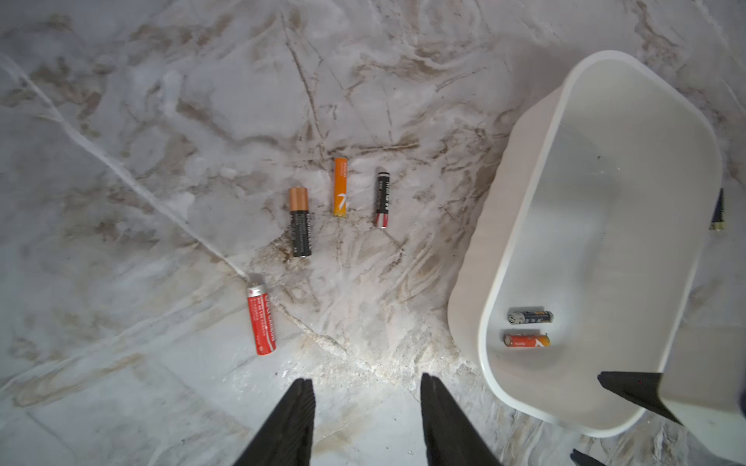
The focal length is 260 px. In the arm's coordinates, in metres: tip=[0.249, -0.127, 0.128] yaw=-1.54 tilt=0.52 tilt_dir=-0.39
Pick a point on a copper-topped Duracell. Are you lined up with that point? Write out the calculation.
Copper-topped Duracell: pixel (299, 193)
Going straight down, the gripper lands at: (334, 310)
Error right in the picture: about -0.027 m
Error up in the picture: about 0.085 m
Picture right, in the arm's axes = (cos(yaw), sin(yaw)) = (cos(-1.54), sin(-1.54)) = (0.031, -1.000)
Picture up, in the arm's axes = (-sin(yaw), cos(yaw)) = (1.000, 0.031)
Move = error right * picture right + error up * picture up = -0.027 * (0.031, -1.000) + 0.085 * (1.000, 0.031) = (0.084, 0.030) m
New position = tip + move = (0.249, -0.127) + (0.084, 0.030) = (0.333, -0.097) m
Length of the move = sqrt(0.084^2 + 0.030^2) = 0.089 m
Lined up (within 0.02 m)? 0.089 >= 0.02, so no
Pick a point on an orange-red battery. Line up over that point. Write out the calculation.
Orange-red battery: pixel (514, 340)
Going straight down, the gripper lands at: (334, 310)
Error right in the picture: about 0.162 m
Error up in the picture: about -0.033 m
Picture right, in the arm's axes = (cos(yaw), sin(yaw)) = (cos(-1.54), sin(-1.54)) = (0.031, -1.000)
Picture up, in the arm's axes = (-sin(yaw), cos(yaw)) = (1.000, 0.031)
Move = error right * picture right + error up * picture up = 0.162 * (0.031, -1.000) + (-0.033) * (1.000, 0.031) = (-0.028, -0.163) m
New position = tip + move = (0.249, -0.127) + (-0.028, -0.163) = (0.221, -0.290) m
Length of the move = sqrt((-0.028)^2 + (-0.163)^2) = 0.165 m
Lined up already (within 0.02 m)? 0.165 >= 0.02, so no
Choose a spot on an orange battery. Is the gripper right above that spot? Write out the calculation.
Orange battery: pixel (340, 162)
Going straight down, the gripper lands at: (334, 310)
Error right in the picture: about 0.003 m
Error up in the picture: about 0.109 m
Picture right, in the arm's axes = (cos(yaw), sin(yaw)) = (cos(-1.54), sin(-1.54)) = (0.031, -1.000)
Picture up, in the arm's axes = (-sin(yaw), cos(yaw)) = (1.000, 0.031)
Move = error right * picture right + error up * picture up = 0.003 * (0.031, -1.000) + 0.109 * (1.000, 0.031) = (0.109, 0.000) m
New position = tip + move = (0.249, -0.127) + (0.109, 0.000) = (0.358, -0.127) m
Length of the move = sqrt(0.109^2 + 0.000^2) = 0.109 m
Lined up (within 0.02 m)? 0.109 >= 0.02, so no
